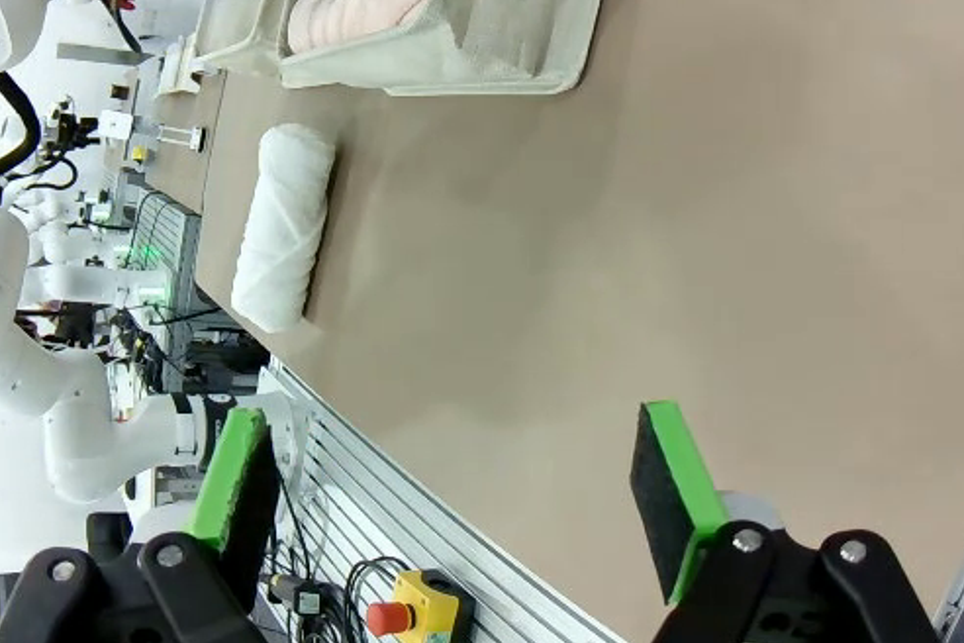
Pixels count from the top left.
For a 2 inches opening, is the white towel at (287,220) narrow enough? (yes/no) no
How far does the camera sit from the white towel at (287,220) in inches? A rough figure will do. 28 inches
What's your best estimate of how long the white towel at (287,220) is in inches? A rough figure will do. 9 inches
